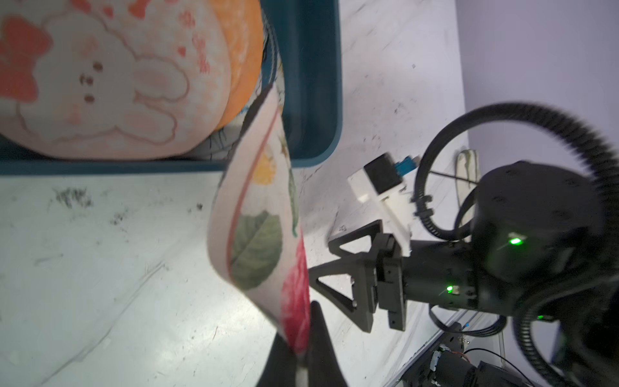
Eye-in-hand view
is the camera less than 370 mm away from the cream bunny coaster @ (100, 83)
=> Yes
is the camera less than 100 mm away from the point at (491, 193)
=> No
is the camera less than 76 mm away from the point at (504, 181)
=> No
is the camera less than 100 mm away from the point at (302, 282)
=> Yes
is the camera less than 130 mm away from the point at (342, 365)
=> No
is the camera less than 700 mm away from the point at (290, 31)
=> Yes
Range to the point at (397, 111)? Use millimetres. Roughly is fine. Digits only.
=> 389
